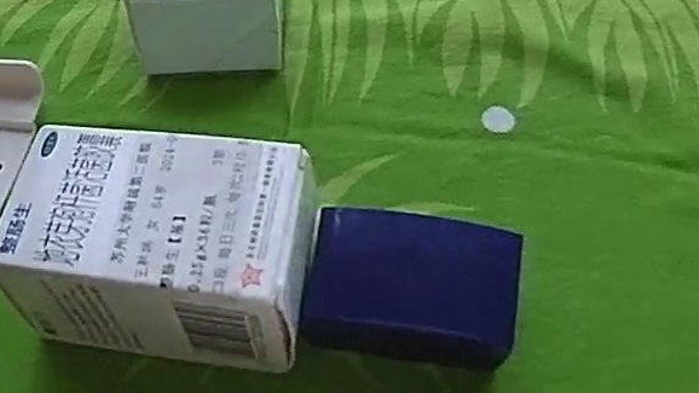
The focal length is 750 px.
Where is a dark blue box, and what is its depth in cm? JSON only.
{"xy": [405, 285], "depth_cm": 16.6}
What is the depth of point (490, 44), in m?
0.234
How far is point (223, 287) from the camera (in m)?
0.148
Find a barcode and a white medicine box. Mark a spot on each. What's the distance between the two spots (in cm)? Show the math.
Barcode: pixel (217, 329), depth ≈ 16.0 cm
White medicine box: pixel (203, 7), depth ≈ 20.7 cm
Difference across the image ≈ 8.7 cm
Depth difference = 20.7 - 16.0 = 4.7 cm
Total distance = √(difference across the image² + depth difference²) = √(8.7² + 4.7²) = 9.9 cm
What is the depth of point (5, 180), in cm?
21.0
